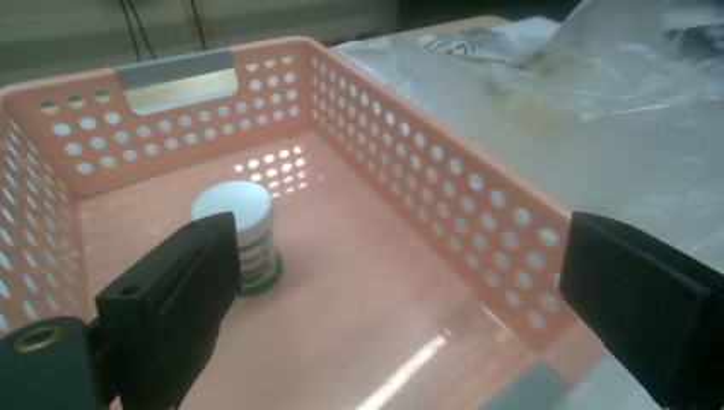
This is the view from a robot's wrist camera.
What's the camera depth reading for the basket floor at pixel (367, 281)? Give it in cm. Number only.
22.5

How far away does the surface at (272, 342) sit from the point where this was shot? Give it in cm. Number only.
19.5

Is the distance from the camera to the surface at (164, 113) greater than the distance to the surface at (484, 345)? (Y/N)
Y

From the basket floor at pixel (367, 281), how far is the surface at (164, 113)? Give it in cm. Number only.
19.7

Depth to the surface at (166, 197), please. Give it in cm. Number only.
27.5

